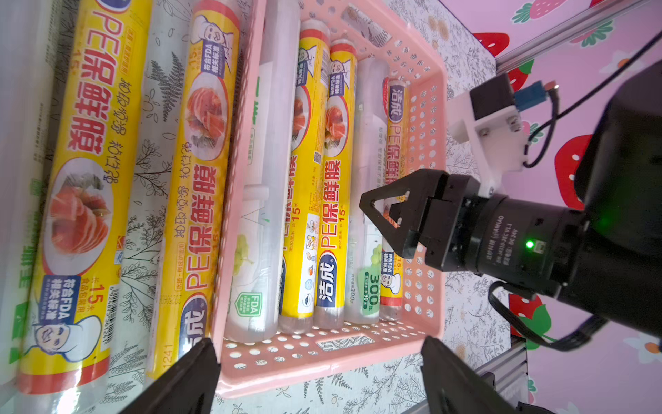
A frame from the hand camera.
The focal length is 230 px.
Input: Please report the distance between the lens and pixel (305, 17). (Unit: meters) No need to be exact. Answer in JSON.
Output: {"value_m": 0.25}
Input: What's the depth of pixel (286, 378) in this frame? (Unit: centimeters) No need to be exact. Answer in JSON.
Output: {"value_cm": 16}
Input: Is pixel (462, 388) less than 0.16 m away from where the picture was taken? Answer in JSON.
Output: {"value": true}
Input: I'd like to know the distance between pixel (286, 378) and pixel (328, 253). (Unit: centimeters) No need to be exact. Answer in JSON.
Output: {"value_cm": 11}
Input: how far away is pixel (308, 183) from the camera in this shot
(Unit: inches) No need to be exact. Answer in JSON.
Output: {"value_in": 9}
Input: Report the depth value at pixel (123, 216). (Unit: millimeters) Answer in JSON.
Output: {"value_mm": 163}
